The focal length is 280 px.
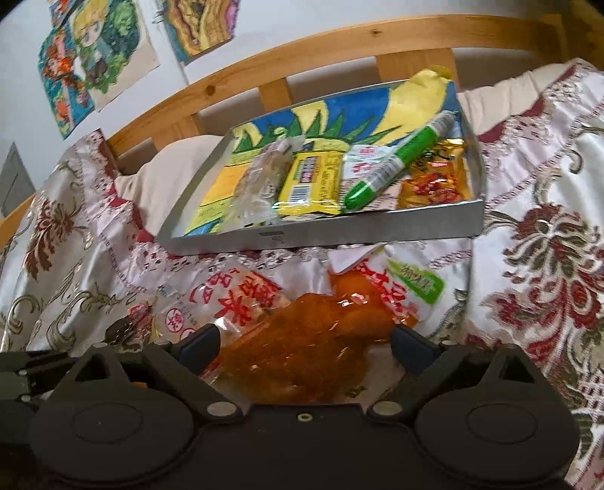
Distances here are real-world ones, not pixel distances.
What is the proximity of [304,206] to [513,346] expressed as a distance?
0.190 meters

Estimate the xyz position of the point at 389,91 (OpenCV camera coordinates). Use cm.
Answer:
(11.3, -22.7, 31.8)

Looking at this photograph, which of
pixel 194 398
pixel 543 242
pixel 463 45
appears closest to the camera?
pixel 194 398

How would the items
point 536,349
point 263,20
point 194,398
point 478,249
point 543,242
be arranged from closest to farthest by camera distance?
point 194,398, point 536,349, point 543,242, point 478,249, point 263,20

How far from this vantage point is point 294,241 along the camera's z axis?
0.776ft

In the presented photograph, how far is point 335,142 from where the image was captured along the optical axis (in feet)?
1.086

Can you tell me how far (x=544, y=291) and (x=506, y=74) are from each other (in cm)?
39.2

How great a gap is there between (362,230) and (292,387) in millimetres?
119

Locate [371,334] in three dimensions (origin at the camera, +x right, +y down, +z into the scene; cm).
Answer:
(3.6, 4.1, 14.9)

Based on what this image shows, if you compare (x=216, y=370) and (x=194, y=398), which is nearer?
(x=194, y=398)

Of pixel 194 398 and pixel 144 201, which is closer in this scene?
pixel 194 398

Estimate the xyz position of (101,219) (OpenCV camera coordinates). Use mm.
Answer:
(-333, -67, 369)

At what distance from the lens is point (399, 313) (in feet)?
0.493

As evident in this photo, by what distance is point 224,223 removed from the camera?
0.832ft

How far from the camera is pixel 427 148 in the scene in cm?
21.4

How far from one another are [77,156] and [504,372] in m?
0.677

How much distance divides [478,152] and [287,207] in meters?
0.163

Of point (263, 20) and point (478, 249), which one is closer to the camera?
point (478, 249)

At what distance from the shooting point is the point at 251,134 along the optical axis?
431mm

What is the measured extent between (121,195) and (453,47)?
60.4 centimetres

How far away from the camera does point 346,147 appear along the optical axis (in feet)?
1.026

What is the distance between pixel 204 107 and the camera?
1.387 feet

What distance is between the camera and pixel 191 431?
0.149ft
